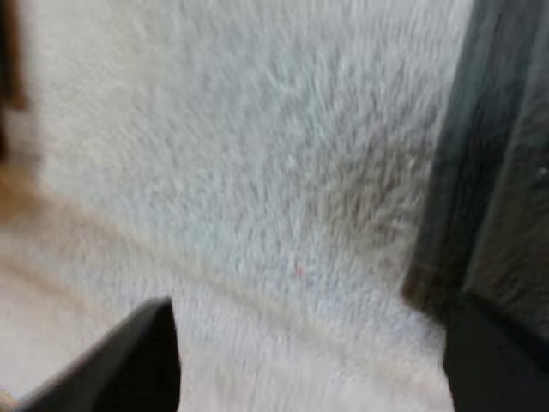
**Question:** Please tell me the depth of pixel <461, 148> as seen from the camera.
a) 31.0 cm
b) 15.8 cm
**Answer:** b

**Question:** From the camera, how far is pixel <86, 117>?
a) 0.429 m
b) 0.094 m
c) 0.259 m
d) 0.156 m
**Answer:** c

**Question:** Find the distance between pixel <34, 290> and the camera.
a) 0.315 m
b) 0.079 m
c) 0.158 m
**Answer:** a

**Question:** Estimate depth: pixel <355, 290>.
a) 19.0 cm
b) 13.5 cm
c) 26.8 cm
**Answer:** a

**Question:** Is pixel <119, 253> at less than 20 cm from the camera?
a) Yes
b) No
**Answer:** b

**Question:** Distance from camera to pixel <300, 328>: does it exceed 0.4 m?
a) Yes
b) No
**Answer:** b

